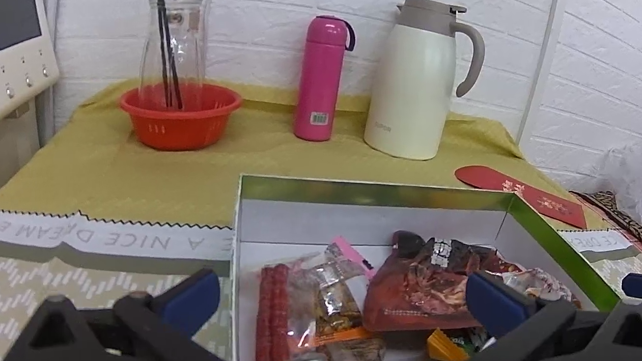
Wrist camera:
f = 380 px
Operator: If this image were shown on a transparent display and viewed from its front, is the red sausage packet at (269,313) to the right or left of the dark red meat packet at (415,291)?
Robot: left
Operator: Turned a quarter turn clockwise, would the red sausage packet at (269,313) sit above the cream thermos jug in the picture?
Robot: yes
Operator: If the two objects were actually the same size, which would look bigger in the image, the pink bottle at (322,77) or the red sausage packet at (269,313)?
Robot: the red sausage packet
